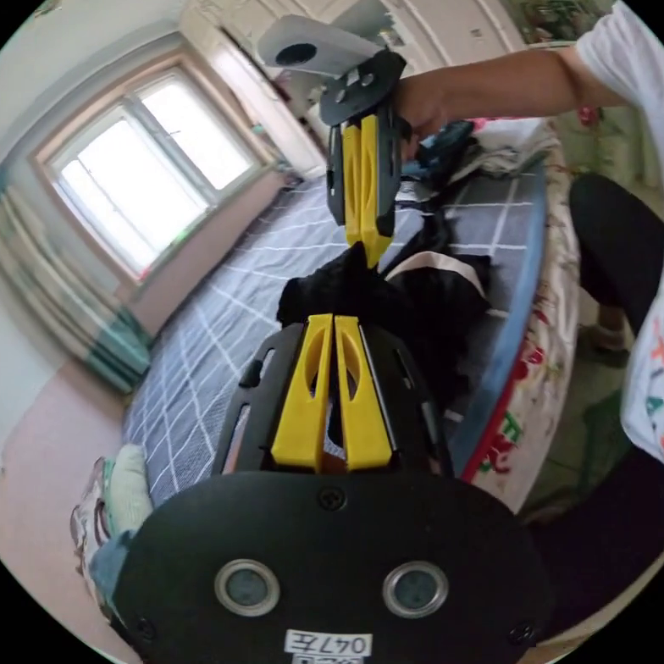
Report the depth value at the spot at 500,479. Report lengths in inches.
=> approx. 8.4 in
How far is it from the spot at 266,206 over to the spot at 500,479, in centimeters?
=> approx. 239.0 cm
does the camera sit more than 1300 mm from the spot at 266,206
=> yes
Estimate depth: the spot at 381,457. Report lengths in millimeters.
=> approx. 64 mm
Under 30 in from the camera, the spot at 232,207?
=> no
